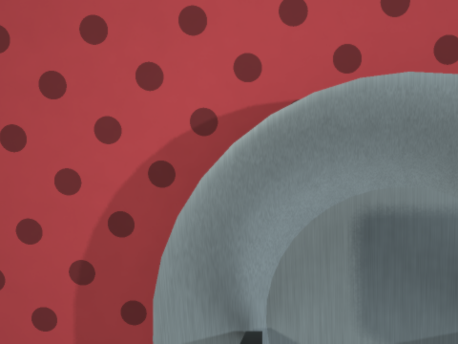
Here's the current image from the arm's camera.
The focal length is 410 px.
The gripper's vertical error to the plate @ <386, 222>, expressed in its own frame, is 3.5 cm up.
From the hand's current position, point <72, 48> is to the left.
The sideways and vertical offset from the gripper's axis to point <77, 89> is 9.4 cm to the left and 7.6 cm up.
